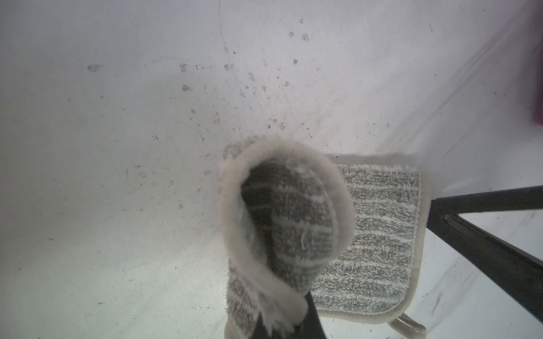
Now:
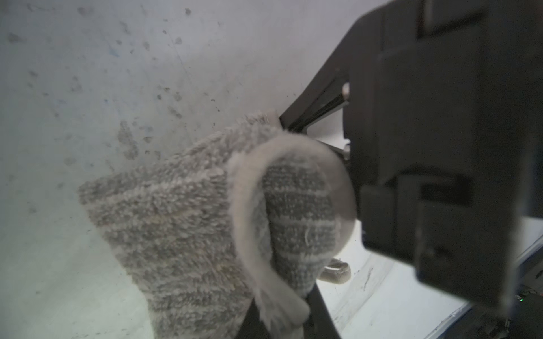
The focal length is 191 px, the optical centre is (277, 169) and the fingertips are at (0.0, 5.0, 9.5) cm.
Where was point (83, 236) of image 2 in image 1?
[208, 229]
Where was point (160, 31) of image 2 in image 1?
[274, 77]
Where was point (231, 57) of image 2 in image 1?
[324, 94]
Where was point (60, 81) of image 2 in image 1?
[208, 116]
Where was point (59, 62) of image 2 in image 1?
[209, 103]
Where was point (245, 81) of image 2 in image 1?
[333, 113]
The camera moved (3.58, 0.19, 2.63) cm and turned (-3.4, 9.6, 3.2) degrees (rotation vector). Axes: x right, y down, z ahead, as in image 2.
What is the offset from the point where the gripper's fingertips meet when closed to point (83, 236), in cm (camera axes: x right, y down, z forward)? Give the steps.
In image 1: (208, 229)
Lens distortion: small
With the camera's turn undone = (208, 229) rotated by (3.4, -9.6, -3.2) degrees = (174, 226)
Parallax in x = 174 - 83 = 91 px
Pixels from centre = 174 - 277 = -103 px
Depth = (focal length * move right - pixels from centre * move ahead) / parallax = (191 * 3.58 - (-103) * 2.63) / 91 = (683.78 - (-270.89)) / 91 = 954.67 / 91 = 10.5 cm
Right of the camera: about -10.7 cm
Down from the camera: about 3.5 cm
Offset = (right, down, depth) - fingertips = (-10.7, 3.5, 10.5) - (0.0, 5.0, 9.5) = (-10.7, -1.5, 1.0) cm
Would the fingertips close on that exact spot? no
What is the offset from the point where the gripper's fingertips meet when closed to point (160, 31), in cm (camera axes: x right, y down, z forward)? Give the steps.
In image 1: (274, 77)
Lens distortion: small
With the camera's turn undone = (274, 77) rotated by (3.4, -9.6, -3.2) degrees = (235, 62)
Parallax in x = 235 - 160 = 75 px
Pixels from centre = 235 - 277 = -42 px
Depth = (focal length * move right - pixels from centre * move ahead) / parallax = (191 * 3.58 - (-42) * 2.63) / 75 = (683.78 - (-110.46)) / 75 = 794.24 / 75 = 10.6 cm
Right of the camera: about -6.6 cm
Down from the camera: about -7.2 cm
Offset = (right, down, depth) - fingertips = (-6.6, -7.2, 10.6) - (0.0, 5.0, 9.5) = (-6.6, -12.2, 1.1) cm
Would the fingertips close on that exact spot? no
